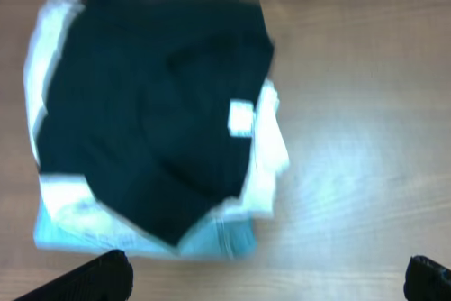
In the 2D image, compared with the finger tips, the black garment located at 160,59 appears higher.
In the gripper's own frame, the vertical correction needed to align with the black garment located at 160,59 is 0.038 metres up.
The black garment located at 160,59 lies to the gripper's left.
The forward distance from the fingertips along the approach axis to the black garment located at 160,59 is 0.226 metres.
